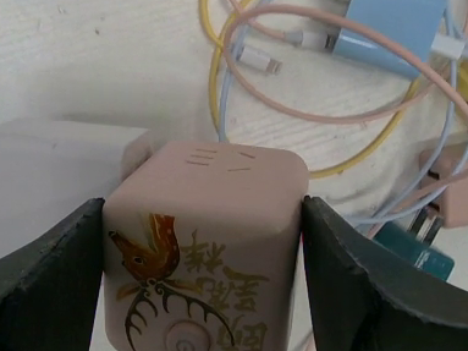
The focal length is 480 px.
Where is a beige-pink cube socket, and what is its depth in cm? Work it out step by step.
Pixel: (203, 224)
Edge pixels: (104, 244), (294, 268)
Size in pixels = sqrt((294 - 104)^2 + (268 - 244)^2) = 192 px
True size: about 5.3 cm
Depth = focal length * true size / size in pixels = 480 * 5.3 / 192 = 13.2 cm
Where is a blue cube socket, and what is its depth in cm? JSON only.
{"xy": [387, 4], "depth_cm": 22.0}
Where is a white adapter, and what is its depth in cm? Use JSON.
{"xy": [43, 166], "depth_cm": 17.4}
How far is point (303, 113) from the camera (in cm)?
25.0
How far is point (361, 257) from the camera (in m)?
0.094
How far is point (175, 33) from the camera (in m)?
0.229
